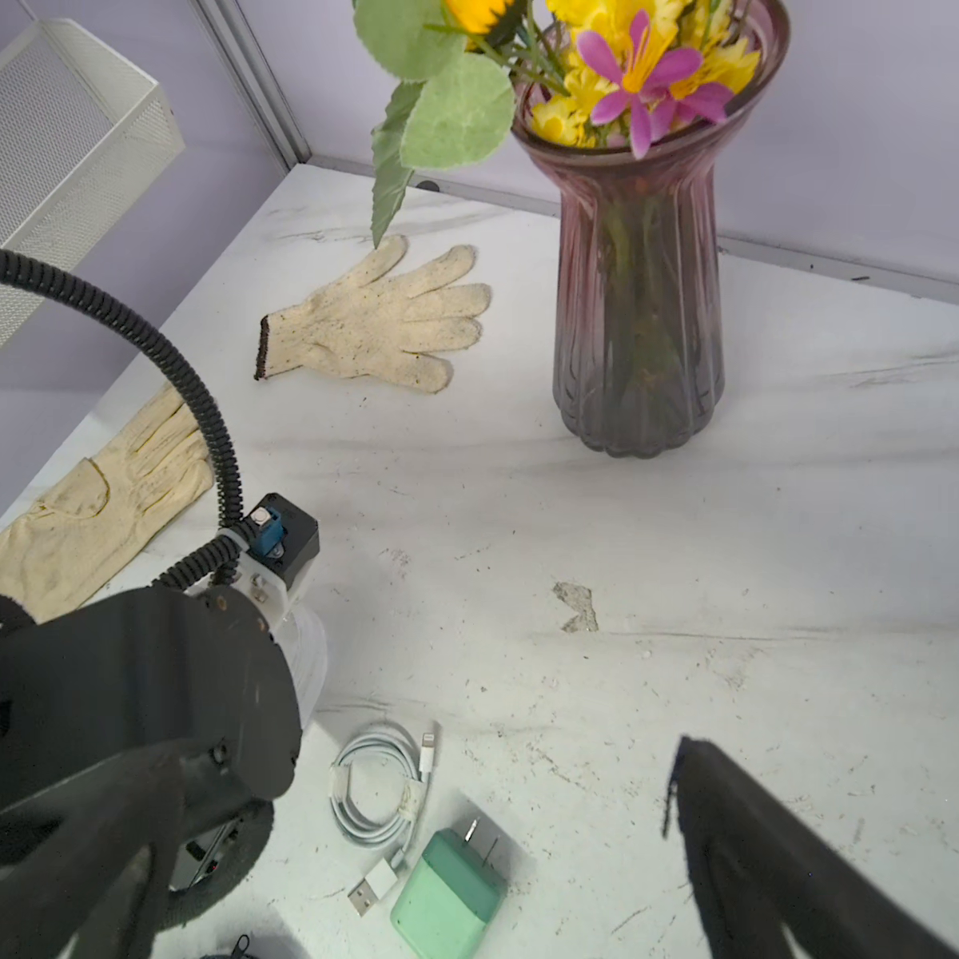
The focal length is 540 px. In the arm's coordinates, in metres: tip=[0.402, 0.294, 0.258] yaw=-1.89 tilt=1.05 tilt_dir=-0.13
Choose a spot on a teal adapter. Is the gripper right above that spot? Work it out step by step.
Teal adapter: at (454, 890)
Where the gripper would land: (556, 811)
Gap right in the picture ≈ -0.050 m
Gap up in the picture ≈ -0.032 m
Picture right, in the arm's axes = (cos(yaw), sin(yaw)) = (cos(-1.89), sin(-1.89)) = (-0.314, -0.949)
Picture up, in the arm's axes = (-sin(yaw), cos(yaw)) = (0.949, -0.314)
Move = gap right × picture right + gap up × picture up = -0.050 × (-0.314, -0.949) + (-0.032) × (0.949, -0.314) = (-0.015, 0.057) m
New position = tip + move = (0.402, 0.294) + (-0.015, 0.057) = (0.387, 0.351) m
Length of the move = √((-0.015)² + 0.057²) = 0.059 m
Lined up (within 0.02 m)? 0.059 ≥ 0.02, so no
